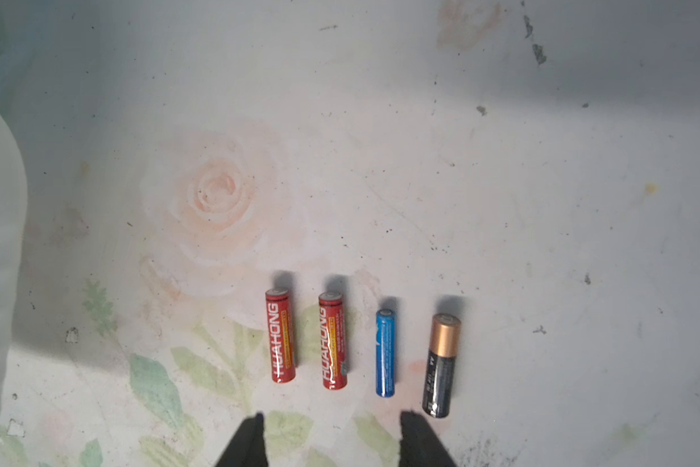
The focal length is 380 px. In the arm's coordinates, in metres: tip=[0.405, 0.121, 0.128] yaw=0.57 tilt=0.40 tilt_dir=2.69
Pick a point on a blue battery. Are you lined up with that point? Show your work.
Blue battery: pixel (384, 317)
Going straight down, the gripper lands at: (367, 279)
Error right in the picture ≈ 0.009 m
Error up in the picture ≈ -0.017 m
Picture right, in the arm's axes = (cos(yaw), sin(yaw)) = (cos(0.57), sin(0.57)) = (0.842, 0.540)
Picture up, in the arm's axes = (-sin(yaw), cos(yaw)) = (-0.540, 0.842)
Move = error right × picture right + error up × picture up = 0.009 × (0.842, 0.540) + (-0.017) × (-0.540, 0.842) = (0.017, -0.009) m
Goal = tip + move = (0.405, 0.121) + (0.017, -0.009) = (0.422, 0.112) m
Length of the move = √(0.017² + (-0.009)²) = 0.019 m
Lined up (within 0.02 m)? 0.019 < 0.02, so yes
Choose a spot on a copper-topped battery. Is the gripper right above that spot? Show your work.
Copper-topped battery: pixel (444, 322)
Going straight down, the gripper lands at: (367, 279)
Error right in the picture ≈ 0.040 m
Error up in the picture ≈ -0.015 m
Picture right, in the arm's axes = (cos(yaw), sin(yaw)) = (cos(0.57), sin(0.57)) = (0.842, 0.540)
Picture up, in the arm's axes = (-sin(yaw), cos(yaw)) = (-0.540, 0.842)
Move = error right × picture right + error up × picture up = 0.040 × (0.842, 0.540) + (-0.015) × (-0.540, 0.842) = (0.042, 0.009) m
Goal = tip + move = (0.405, 0.121) + (0.042, 0.009) = (0.447, 0.130) m
Length of the move = √(0.042² + 0.009²) = 0.043 m
Lined up (within 0.02 m)? 0.043 ≥ 0.02, so no
